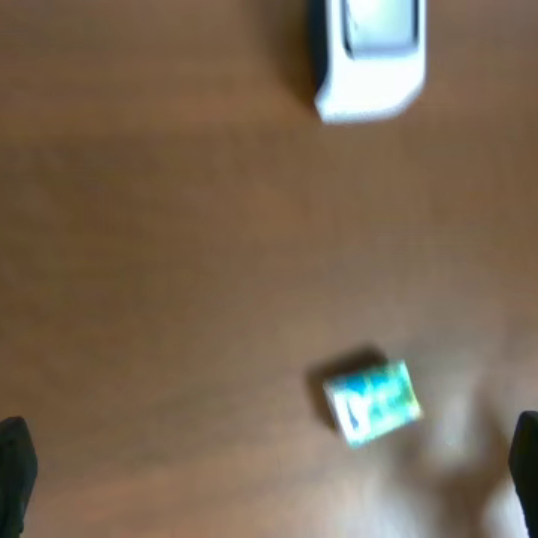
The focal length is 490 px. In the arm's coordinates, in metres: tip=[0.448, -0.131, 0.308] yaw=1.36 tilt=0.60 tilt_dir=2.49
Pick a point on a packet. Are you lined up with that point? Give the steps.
Packet: at (372, 402)
Spot straight below the gripper: (164, 340)
Error right in the picture ≈ 0.176 m
Error up in the picture ≈ -0.053 m
Picture right, in the arm's axes = (cos(yaw), sin(yaw)) = (cos(1.36), sin(1.36)) = (0.209, 0.978)
Picture up, in the arm's axes = (-sin(yaw), cos(yaw)) = (-0.978, 0.209)
Move = error right × picture right + error up × picture up = 0.176 × (0.209, 0.978) + (-0.053) × (-0.978, 0.209) = (0.089, 0.161) m
New position = tip + move = (0.448, -0.131) + (0.089, 0.161) = (0.537, 0.030) m
Length of the move = √(0.089² + 0.161²) = 0.184 m
Lined up (within 0.02 m)? 0.184 ≥ 0.02, so no
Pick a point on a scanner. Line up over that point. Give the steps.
Scanner: at (369, 54)
Spot straight below the gripper: (164, 340)
Error right in the picture ≈ 0.153 m
Error up in the picture ≈ 0.234 m
Picture right, in the arm's axes = (cos(yaw), sin(yaw)) = (cos(1.36), sin(1.36)) = (0.209, 0.978)
Picture up, in the arm's axes = (-sin(yaw), cos(yaw)) = (-0.978, 0.209)
Move = error right × picture right + error up × picture up = 0.153 × (0.209, 0.978) + 0.234 × (-0.978, 0.209) = (-0.197, 0.199) m
New position = tip + move = (0.448, -0.131) + (-0.197, 0.199) = (0.251, 0.068) m
Length of the move = √((-0.197)² + 0.199²) = 0.280 m
Lined up already (within 0.02 m)? 0.280 ≥ 0.02, so no
